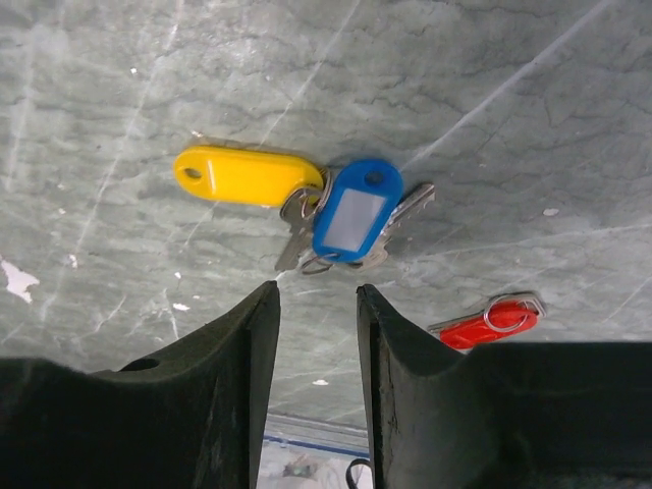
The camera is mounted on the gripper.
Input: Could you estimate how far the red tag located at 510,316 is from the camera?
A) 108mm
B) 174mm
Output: B
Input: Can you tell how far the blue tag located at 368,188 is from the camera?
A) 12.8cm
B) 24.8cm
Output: A
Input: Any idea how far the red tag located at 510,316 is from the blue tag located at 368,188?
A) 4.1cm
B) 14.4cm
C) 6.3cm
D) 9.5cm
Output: D
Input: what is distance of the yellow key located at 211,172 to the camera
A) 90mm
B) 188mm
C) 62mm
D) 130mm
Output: D
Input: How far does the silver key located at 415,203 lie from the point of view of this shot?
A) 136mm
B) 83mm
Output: A
